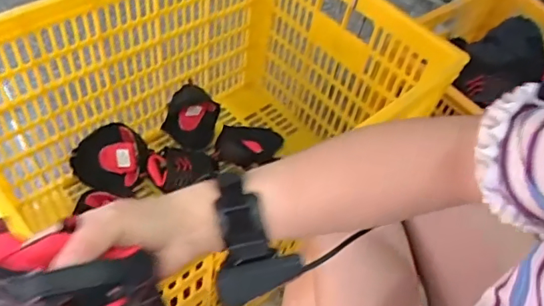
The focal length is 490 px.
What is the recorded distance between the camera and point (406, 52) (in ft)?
2.746

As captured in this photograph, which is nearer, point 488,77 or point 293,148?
point 488,77

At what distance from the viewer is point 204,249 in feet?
1.220

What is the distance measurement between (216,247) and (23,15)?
538 millimetres

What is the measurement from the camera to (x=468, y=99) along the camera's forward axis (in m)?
0.843

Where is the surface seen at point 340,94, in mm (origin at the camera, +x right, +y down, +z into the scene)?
(141, -122, 1016)

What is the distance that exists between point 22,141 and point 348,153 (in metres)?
0.697

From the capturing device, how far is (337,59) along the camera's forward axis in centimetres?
96.3

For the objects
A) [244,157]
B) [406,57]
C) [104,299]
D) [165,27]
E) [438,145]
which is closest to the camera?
[104,299]

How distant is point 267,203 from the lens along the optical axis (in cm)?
37.0

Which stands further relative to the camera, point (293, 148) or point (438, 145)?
point (293, 148)

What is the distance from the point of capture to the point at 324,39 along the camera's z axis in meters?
0.965

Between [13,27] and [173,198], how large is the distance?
0.507 m

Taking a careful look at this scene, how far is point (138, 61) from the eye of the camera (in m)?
0.946

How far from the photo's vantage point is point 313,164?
1.215 ft

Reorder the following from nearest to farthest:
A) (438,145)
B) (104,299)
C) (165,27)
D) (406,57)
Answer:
1. (104,299)
2. (438,145)
3. (406,57)
4. (165,27)

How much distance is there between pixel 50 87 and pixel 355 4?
0.545 meters

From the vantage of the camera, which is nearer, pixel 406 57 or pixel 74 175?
pixel 406 57

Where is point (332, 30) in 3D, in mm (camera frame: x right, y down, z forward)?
(115, -235, 937)

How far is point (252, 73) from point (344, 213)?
856 millimetres

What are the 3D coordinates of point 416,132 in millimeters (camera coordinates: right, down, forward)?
(106, -15, 362)

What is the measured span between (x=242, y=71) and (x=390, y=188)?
86.1 centimetres

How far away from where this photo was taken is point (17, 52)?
740mm
